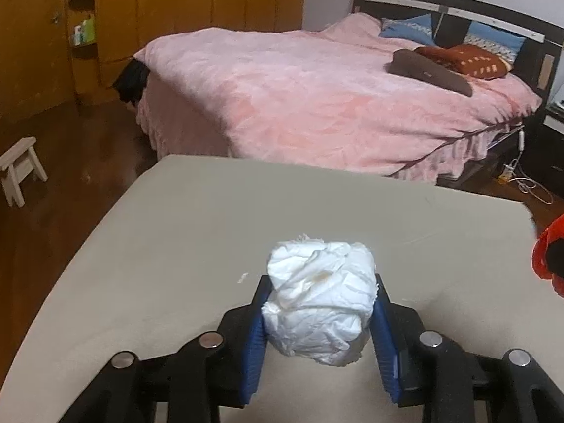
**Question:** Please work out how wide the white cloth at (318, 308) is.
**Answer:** About 3.3 cm, judging by the image.

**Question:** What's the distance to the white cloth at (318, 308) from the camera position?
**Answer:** 8.7 cm.

